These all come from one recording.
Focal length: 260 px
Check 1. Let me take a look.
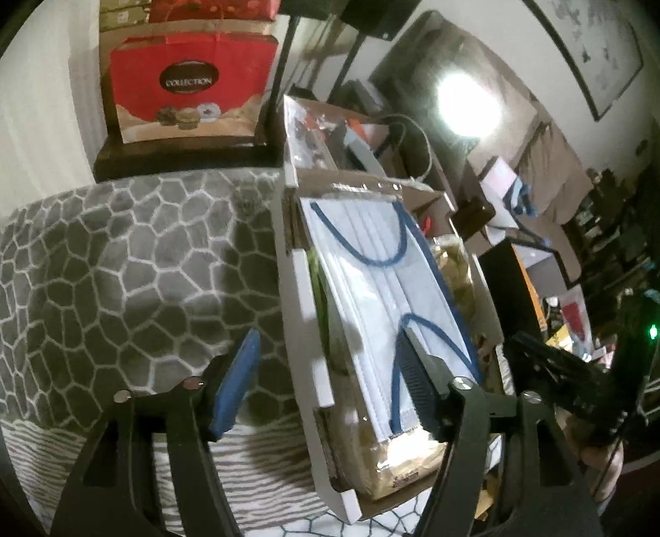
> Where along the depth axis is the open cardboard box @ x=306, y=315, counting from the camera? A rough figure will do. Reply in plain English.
It's 6 inches away.
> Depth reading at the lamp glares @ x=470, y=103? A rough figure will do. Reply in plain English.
The lamp glares @ x=470, y=103 sit about 25 inches away.
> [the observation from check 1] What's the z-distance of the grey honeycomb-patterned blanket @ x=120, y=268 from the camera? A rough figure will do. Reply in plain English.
Maybe 6 inches.
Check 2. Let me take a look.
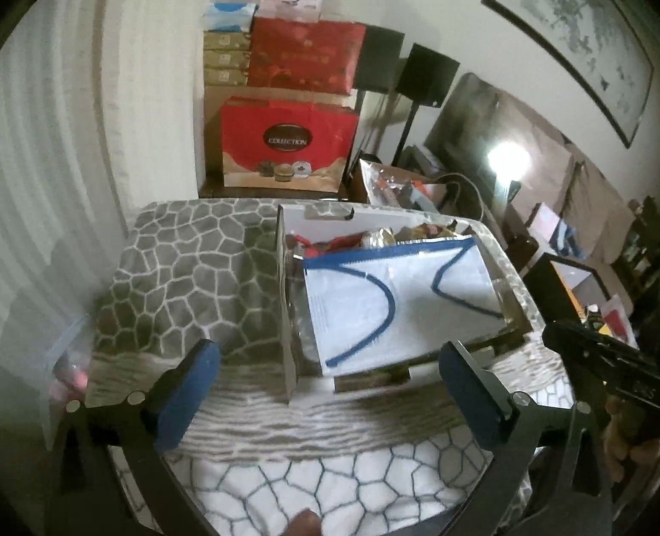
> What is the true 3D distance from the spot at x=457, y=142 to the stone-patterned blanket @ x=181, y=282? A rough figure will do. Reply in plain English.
My estimate is 44 inches.
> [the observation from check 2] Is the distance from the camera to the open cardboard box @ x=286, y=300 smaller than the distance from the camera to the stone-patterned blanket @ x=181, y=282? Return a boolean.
True
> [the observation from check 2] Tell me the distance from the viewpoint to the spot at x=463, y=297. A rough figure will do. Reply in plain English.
It's roughly 8 inches from the lens.
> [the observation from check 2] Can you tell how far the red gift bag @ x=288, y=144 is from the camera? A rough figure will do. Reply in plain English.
Roughly 24 inches from the viewpoint.
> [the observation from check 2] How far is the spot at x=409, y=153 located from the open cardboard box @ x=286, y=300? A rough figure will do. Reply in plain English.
approx 44 inches
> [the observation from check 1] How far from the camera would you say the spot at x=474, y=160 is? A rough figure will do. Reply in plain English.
I'd estimate 31 inches.
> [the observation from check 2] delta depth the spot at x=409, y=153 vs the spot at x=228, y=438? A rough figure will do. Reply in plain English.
It's 37 inches farther away.
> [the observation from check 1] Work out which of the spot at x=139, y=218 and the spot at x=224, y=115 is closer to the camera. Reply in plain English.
The spot at x=139, y=218 sits closer.
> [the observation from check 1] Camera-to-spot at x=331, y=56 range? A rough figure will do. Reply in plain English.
Depth: 29 inches.
